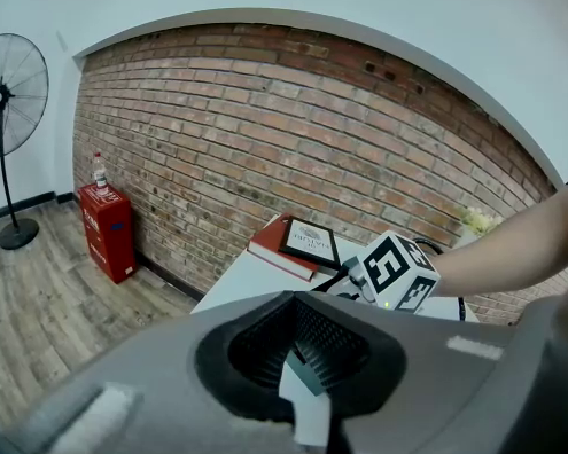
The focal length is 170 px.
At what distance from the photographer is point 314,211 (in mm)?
658

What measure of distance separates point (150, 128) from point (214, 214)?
23.02 inches

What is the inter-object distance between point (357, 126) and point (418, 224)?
443 mm

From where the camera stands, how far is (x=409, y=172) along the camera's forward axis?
52.3 centimetres

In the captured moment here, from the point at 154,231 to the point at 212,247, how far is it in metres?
0.450

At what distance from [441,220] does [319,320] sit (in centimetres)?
77.2

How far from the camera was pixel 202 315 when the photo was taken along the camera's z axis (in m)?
0.077

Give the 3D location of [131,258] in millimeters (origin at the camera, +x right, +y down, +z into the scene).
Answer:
(-1013, 232, 948)

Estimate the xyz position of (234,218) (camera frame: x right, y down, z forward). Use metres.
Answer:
(-0.218, -0.036, 0.751)

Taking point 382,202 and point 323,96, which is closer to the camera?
point 323,96

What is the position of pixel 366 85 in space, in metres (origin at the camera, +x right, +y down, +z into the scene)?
(0.285, -0.483, 0.446)

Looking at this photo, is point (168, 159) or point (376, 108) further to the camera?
point (168, 159)

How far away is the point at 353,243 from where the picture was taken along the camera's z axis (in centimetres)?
66.2

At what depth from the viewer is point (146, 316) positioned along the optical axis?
816 mm

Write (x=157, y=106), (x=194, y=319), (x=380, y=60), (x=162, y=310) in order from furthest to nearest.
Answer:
(x=162, y=310)
(x=157, y=106)
(x=380, y=60)
(x=194, y=319)

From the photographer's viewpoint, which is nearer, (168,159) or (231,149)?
(231,149)

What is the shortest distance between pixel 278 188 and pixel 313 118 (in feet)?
0.954

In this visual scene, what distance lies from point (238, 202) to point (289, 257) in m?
0.420

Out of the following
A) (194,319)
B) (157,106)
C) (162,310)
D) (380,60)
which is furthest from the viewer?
(162,310)

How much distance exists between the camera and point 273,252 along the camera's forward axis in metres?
0.399

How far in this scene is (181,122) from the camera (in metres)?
0.642

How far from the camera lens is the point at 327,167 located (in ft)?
1.927

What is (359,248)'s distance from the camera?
64.3 centimetres
